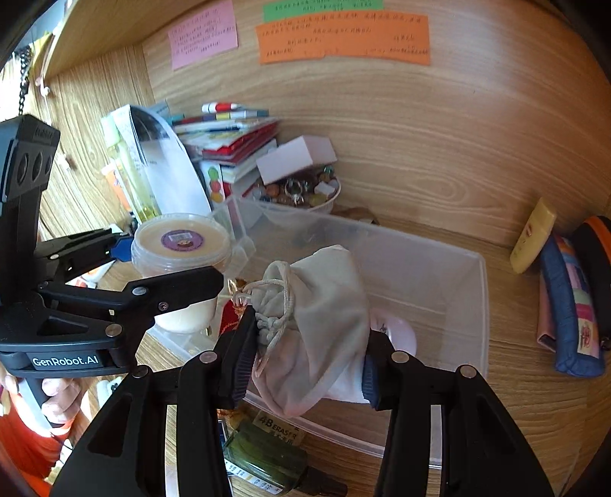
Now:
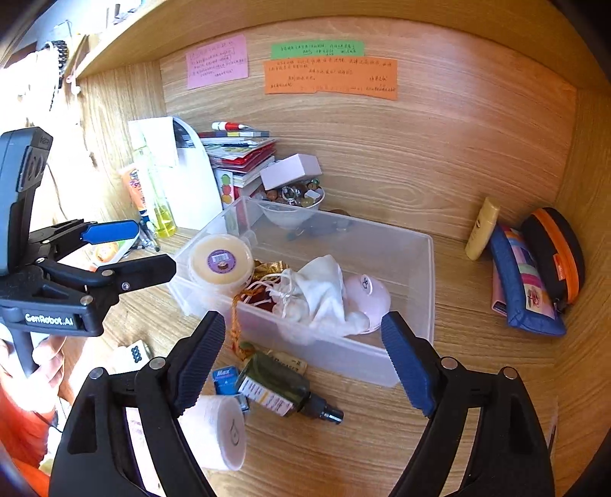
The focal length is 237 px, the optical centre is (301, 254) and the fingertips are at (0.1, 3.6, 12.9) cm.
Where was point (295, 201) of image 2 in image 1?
[302, 198]
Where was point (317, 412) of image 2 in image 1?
[315, 490]
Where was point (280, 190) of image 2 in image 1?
[282, 184]
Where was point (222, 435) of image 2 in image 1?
out of view
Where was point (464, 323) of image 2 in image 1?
[505, 363]
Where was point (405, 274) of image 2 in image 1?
[443, 299]
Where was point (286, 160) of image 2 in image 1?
[288, 145]
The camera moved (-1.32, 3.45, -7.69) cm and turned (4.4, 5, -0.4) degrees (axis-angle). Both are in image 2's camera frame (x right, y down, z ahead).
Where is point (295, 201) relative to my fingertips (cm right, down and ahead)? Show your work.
In image 1: (302, 198)
Lens distortion: small
Corrected for the turn = (302, 198) rotated by (-4.4, -5, 0.4) degrees = (282, 217)
Disparity in y = 217 − 201 = 16 px
Pixels from centre = 217 − 254 = -37 px
Depth = (focal length × move down − pixels from centre × move ahead) / disparity = (237 × 3.45 − (-37) × (-7.69)) / 16 = (817.65 − 284.53) / 16 = 533.12 / 16 = 33.3 cm
Right of the camera = (x − centre x) × depth / focal length = (295 − 301) × 33.3 / 237 = -0.8 cm
Down from the camera = (y − centre y) × depth / focal length = (201 − 254) × 33.3 / 237 = -7.4 cm
From the fingertips = (right, down, depth) − fingertips = (-0.8, -7.4, 33.3) − (0.1, 3.6, 12.9) = (-0.9, -11.0, 20.4) cm
Between the fingers? no
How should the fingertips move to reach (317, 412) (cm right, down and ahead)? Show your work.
In image 1: (315, 490)
Lens distortion: too large to triangulate
Depth ≈ 16.1 cm
Right of the camera ≈ 1.3 cm
Down from the camera ≈ 12.9 cm
From the fingertips = (right, down, depth) − fingertips = (1.3, 12.9, 16.1) − (0.1, 3.6, 12.9) = (1.2, 9.3, 3.2) cm
Between the fingers? no
